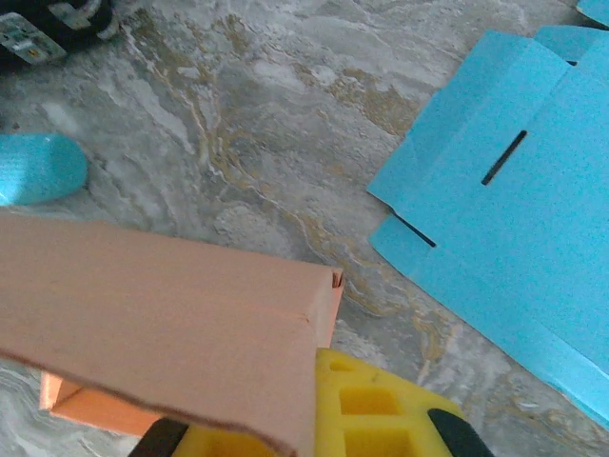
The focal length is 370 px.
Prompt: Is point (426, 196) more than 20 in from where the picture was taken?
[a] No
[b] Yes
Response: a

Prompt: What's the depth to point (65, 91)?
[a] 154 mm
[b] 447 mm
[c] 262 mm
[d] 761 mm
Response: c

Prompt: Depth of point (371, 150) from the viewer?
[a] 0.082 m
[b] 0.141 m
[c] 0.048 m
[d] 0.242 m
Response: d

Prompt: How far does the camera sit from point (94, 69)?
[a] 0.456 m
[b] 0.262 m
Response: b

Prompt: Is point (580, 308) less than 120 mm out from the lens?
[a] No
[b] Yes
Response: a

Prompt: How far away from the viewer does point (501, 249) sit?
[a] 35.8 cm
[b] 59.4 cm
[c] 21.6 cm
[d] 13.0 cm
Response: c

